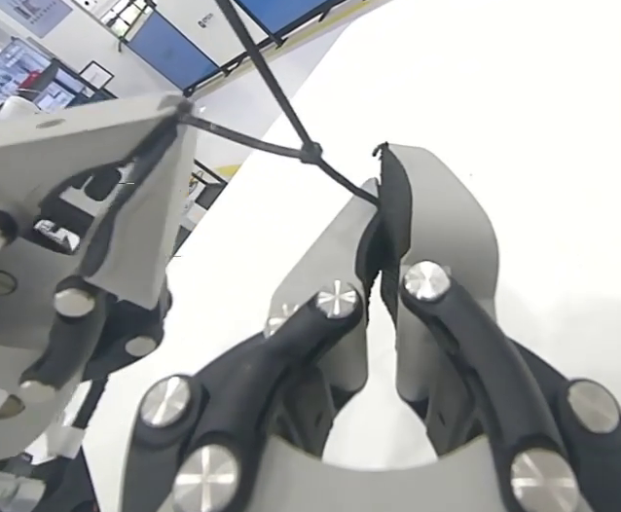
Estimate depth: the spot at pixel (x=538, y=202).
~0.197 metres

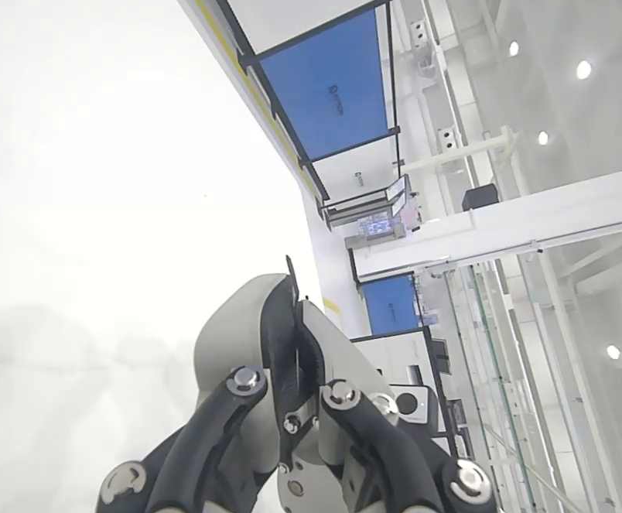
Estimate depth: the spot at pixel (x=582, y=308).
~4.051 metres

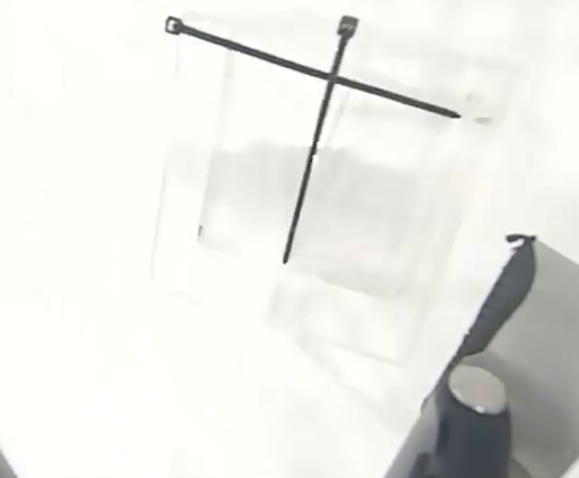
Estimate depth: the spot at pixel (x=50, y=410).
~0.270 metres

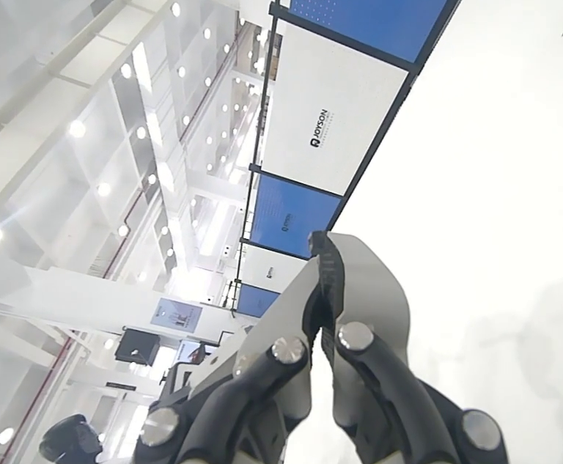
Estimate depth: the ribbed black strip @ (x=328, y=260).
~0.110 metres

